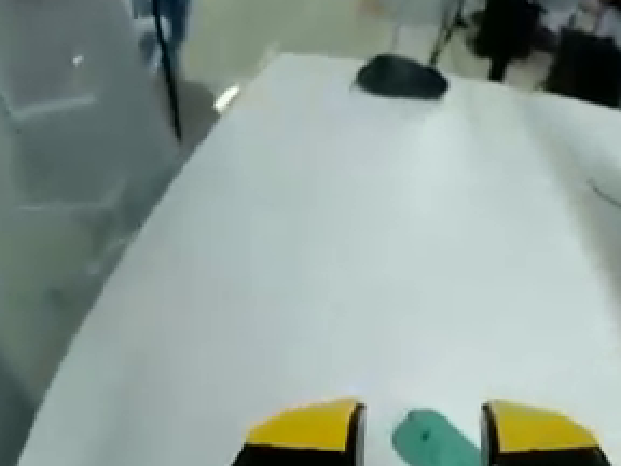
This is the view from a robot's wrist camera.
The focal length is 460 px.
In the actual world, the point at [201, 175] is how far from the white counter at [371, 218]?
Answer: 12.6cm
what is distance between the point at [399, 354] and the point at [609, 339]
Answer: 12.3cm
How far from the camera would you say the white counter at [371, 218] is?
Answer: 29.4cm
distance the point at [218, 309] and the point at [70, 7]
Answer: 20.2cm
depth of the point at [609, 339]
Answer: 21.3cm
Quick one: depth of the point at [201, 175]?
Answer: 32.2cm
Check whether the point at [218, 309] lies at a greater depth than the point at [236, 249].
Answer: no
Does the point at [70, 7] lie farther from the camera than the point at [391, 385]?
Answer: yes
